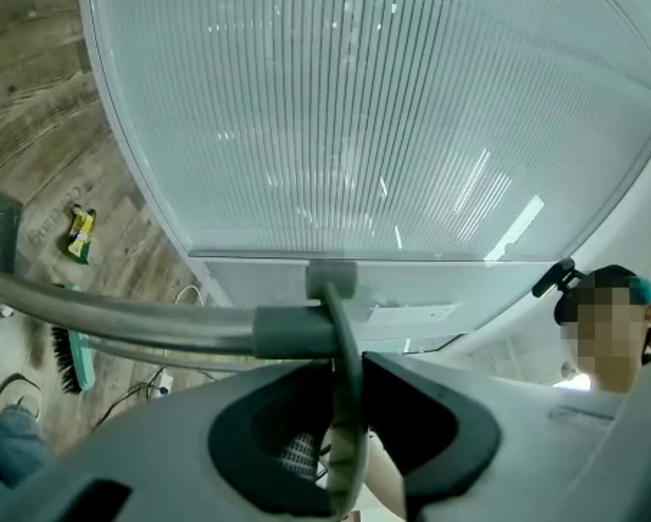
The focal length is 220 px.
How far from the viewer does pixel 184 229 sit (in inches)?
34.12

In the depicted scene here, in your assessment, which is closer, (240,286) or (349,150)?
(349,150)

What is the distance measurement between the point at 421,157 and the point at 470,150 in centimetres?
17.4

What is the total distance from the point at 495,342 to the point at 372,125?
153.21 inches

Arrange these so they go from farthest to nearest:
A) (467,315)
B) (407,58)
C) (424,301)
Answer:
(467,315) → (424,301) → (407,58)

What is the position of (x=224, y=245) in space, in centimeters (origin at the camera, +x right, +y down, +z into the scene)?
(-46.4, -7.1, 95.5)

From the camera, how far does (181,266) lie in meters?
0.957

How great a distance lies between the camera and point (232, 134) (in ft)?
1.844

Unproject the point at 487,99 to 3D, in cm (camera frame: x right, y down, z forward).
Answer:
(46.9, -47.0, 44.2)

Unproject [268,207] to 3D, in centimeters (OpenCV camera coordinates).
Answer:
(-21.7, -19.9, 78.9)

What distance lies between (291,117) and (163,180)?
1.724ft

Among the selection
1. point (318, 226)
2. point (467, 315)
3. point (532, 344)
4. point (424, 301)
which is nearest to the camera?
point (318, 226)

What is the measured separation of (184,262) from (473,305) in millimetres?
2041

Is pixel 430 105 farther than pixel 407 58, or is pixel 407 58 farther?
pixel 430 105

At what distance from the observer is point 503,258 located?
1050mm

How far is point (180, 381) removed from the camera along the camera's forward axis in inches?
33.39

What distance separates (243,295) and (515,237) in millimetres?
1597

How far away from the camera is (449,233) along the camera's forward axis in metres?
0.898

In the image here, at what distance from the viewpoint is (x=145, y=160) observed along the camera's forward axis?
0.588 meters

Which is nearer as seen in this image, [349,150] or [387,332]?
[349,150]

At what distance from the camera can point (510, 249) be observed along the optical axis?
3.240 ft

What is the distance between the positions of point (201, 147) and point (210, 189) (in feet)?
0.530

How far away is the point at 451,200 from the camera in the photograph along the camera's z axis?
0.751 meters
